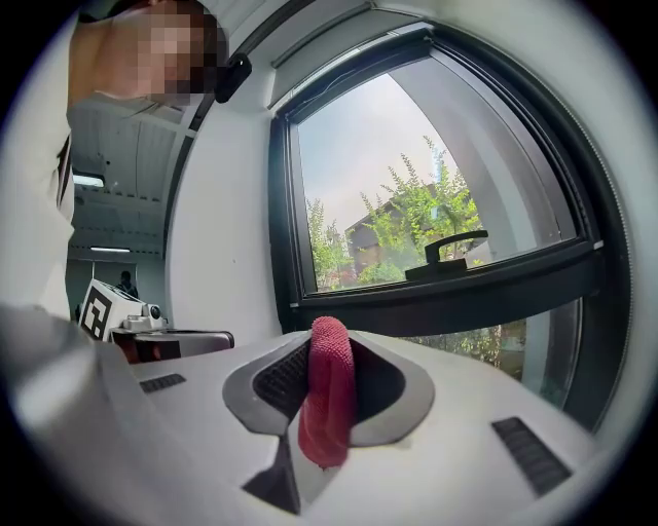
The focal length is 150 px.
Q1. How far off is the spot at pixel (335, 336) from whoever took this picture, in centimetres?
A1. 8.6 centimeters.

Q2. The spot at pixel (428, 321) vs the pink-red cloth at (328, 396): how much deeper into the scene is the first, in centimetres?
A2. 16.6 centimeters.

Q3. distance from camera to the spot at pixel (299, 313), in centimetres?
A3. 39.7 centimeters.

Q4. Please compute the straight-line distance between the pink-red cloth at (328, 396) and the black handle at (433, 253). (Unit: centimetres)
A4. 29.1 centimeters.

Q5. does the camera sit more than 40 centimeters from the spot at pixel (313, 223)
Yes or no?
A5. Yes.

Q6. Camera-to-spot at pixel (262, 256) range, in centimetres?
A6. 38.2 centimeters.

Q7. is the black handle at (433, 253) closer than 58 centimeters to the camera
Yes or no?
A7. Yes.

